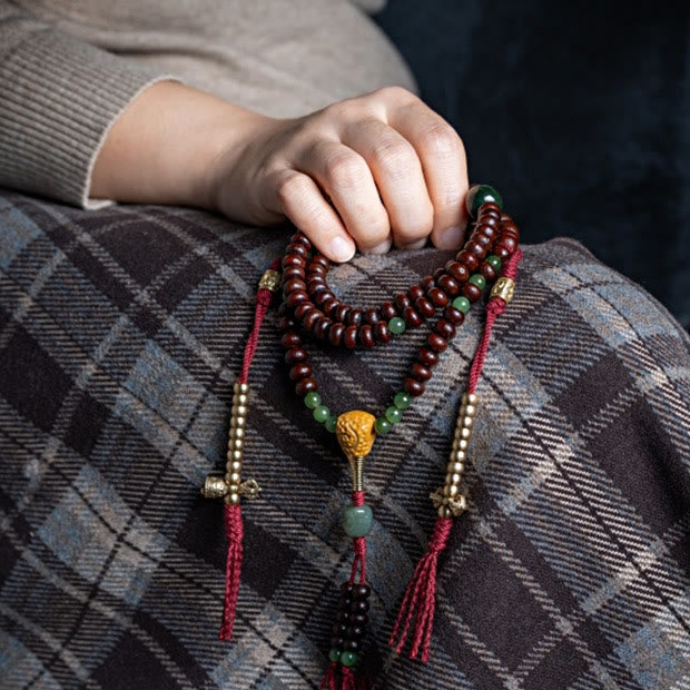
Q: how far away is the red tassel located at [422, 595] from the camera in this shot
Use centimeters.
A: 54.6 cm
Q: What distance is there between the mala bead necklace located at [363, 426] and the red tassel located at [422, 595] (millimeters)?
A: 70 mm
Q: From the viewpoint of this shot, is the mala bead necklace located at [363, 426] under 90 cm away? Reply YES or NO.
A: YES
